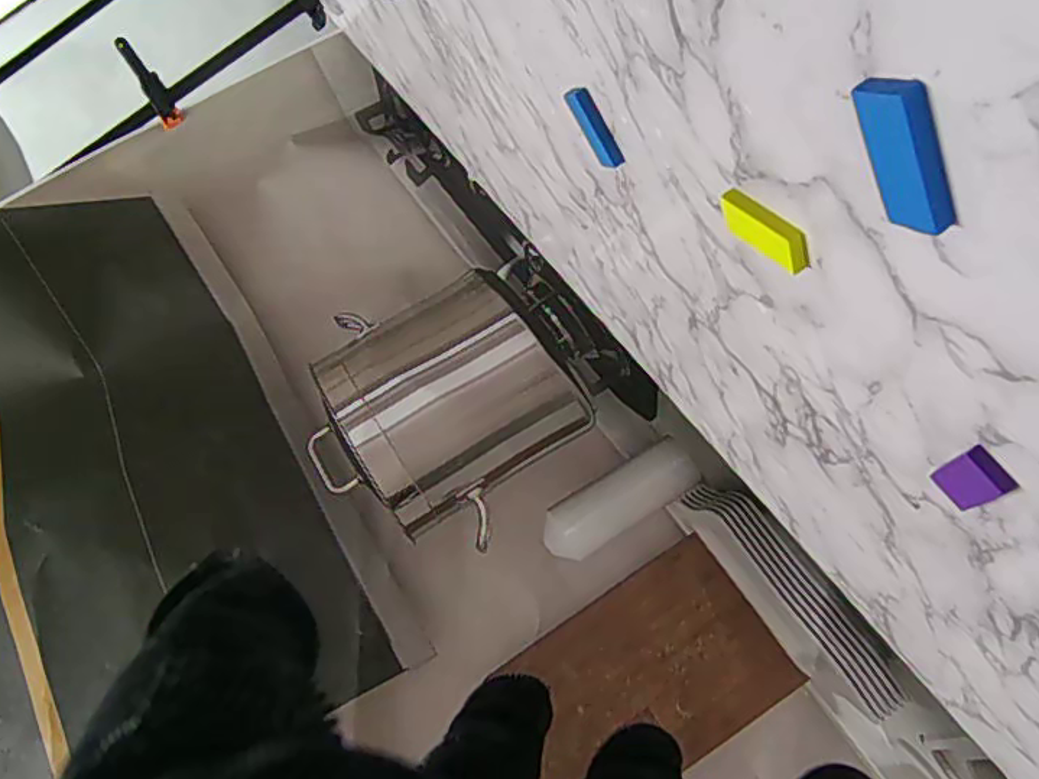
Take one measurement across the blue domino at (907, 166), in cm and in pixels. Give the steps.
Real size ~ 4.4 cm
Endpoints: (886, 80), (924, 232)
Size in pixels = sqrt((924 - 886)**2 + (232 - 80)**2) = 157 px
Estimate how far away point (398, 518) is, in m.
0.81
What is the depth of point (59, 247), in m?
1.03
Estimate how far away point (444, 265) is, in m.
0.97
